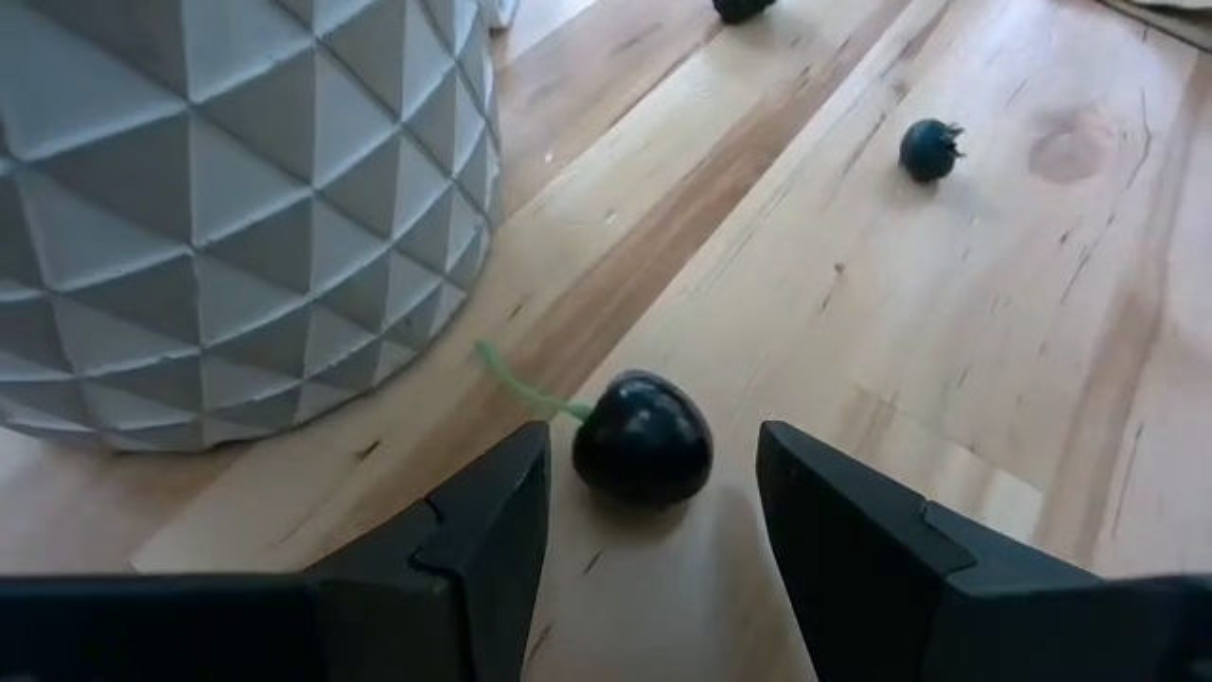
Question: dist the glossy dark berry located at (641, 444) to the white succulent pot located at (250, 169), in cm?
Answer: approx 7.0 centimeters

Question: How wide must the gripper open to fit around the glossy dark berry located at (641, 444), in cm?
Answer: Somewhere near 2.3 centimeters.

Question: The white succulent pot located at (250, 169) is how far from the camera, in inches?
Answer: Roughly 3.0 inches.

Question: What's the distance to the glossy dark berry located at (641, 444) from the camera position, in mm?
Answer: About 105 millimeters.

